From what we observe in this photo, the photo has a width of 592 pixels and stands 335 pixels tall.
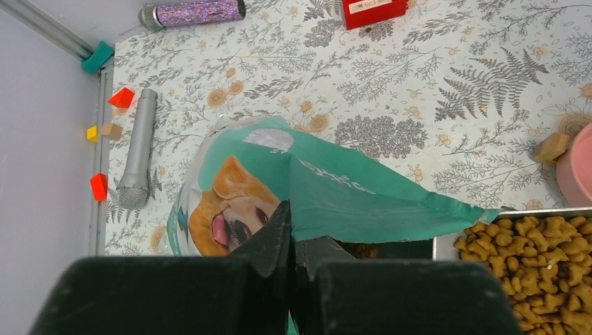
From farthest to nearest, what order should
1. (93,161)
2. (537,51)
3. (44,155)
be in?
(93,161) > (44,155) > (537,51)

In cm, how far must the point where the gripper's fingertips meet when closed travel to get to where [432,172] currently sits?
31.6

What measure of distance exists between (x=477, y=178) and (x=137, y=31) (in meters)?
0.736

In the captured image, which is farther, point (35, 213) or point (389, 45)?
point (35, 213)

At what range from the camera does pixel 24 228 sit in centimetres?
49.5

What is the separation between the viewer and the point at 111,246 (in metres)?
0.521

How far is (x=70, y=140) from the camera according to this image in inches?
24.39

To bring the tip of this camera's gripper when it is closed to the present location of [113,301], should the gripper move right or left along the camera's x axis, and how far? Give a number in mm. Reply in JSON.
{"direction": "left", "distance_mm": 17}

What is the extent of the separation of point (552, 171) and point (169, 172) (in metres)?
0.565

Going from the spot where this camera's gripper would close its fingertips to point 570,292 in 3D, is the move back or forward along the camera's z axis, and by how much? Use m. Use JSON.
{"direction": "forward", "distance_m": 0.148}

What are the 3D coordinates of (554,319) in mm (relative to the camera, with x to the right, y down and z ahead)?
(257, 149, 297)

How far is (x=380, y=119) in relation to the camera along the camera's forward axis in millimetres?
448

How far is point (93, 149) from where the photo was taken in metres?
0.662

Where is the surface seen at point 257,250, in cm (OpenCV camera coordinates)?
(-1.1, 2.3, 8.5)

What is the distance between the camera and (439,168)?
0.403 m

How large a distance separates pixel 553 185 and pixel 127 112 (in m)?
0.716

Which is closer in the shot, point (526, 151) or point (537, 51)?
point (526, 151)

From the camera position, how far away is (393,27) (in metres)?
0.489

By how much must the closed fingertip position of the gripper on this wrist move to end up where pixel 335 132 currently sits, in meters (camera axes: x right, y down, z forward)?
(0.061, -0.077, 0.313)

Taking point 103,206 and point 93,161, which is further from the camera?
point 93,161

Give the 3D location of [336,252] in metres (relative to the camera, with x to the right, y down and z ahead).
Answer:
(0.011, 0.023, 0.085)

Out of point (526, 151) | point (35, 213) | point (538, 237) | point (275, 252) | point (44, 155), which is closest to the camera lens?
point (275, 252)

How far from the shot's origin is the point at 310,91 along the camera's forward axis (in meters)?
0.498

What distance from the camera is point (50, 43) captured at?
63.2cm

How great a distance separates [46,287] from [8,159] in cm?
22.5

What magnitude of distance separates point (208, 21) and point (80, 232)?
0.488m

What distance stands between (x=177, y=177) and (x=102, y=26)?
42.6cm
